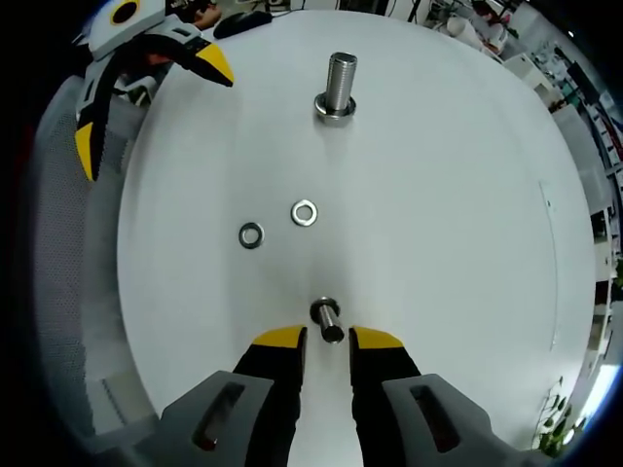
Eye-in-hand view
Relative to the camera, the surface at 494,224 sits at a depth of 154 millimeters.
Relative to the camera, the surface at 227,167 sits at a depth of 151 millimeters.
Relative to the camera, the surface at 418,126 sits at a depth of 167 millimeters.
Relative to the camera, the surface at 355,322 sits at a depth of 135 millimeters.
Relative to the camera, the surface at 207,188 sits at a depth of 148 millimeters.
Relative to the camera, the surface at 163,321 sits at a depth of 128 millimeters.
